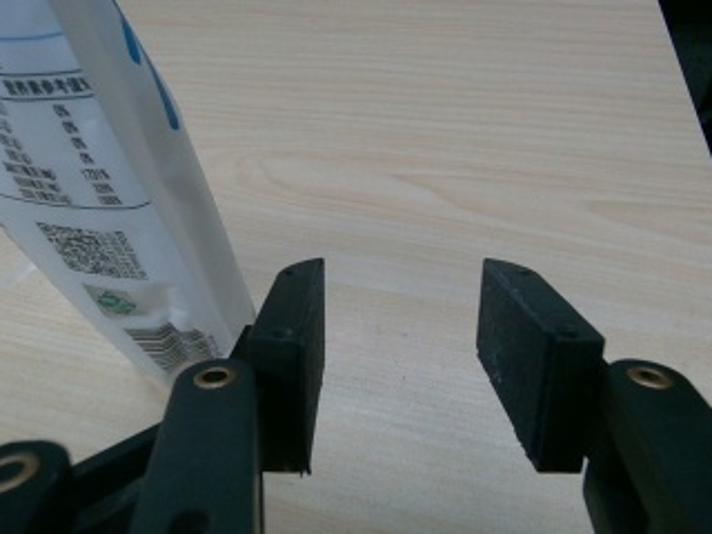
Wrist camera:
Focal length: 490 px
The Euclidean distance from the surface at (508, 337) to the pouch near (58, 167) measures 9 centimetres.
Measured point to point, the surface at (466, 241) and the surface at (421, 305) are 4 centimetres apart.
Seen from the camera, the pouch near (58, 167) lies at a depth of 9 centimetres.
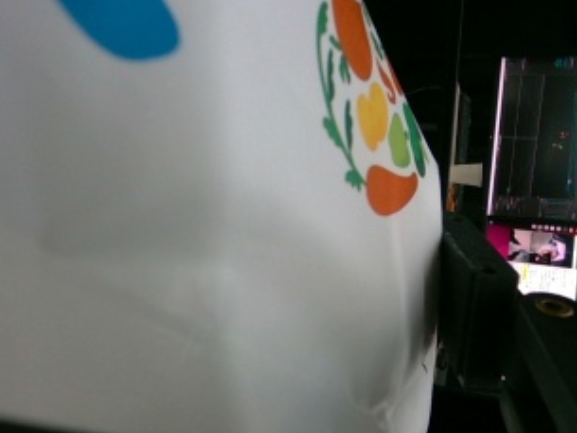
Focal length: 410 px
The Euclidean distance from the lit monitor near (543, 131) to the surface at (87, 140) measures 173 centimetres.
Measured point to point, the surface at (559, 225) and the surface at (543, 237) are 7 centimetres apart.
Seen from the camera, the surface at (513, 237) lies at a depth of 151 centimetres.
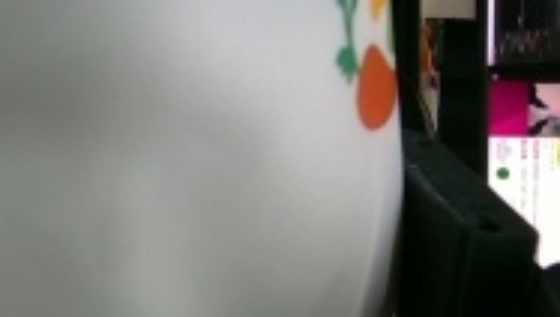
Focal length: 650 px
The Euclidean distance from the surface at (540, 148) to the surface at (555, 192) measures 11 centimetres.
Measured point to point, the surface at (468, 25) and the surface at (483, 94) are 17 centimetres apart.
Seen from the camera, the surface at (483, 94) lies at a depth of 167 centimetres.
